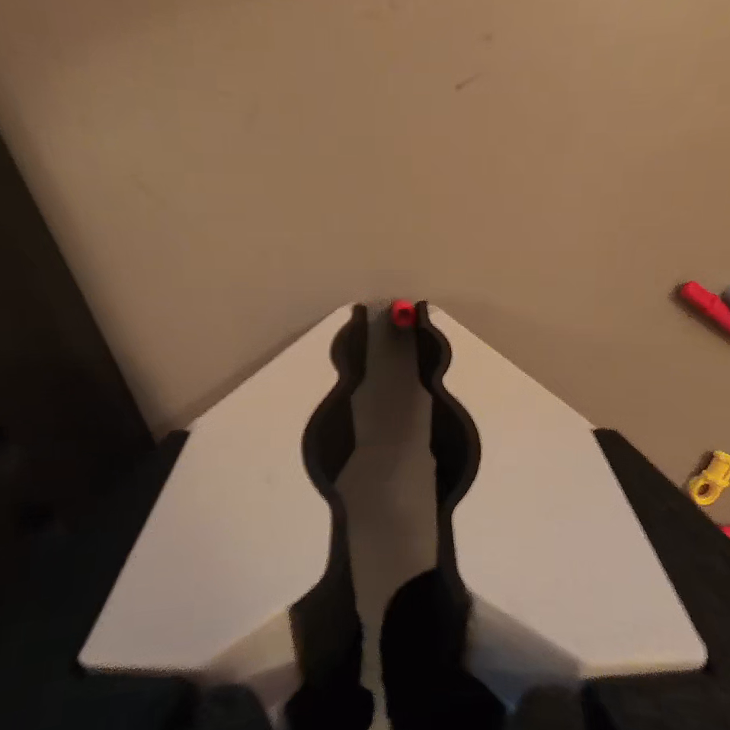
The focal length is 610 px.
Relative to the camera, point <305, 442> is deeper than point <20, 651> by 0.027 m.
Of point <394, 534> and point <252, 513>, the camera is farther from point <394, 534>.
Going straight from point <392, 257> to point <305, 442> covers 0.071 m.
Seen from the camera, point <392, 257> lies at a depth of 0.151 m.
The distance between the lens and point <722, 0> is 0.134 m.
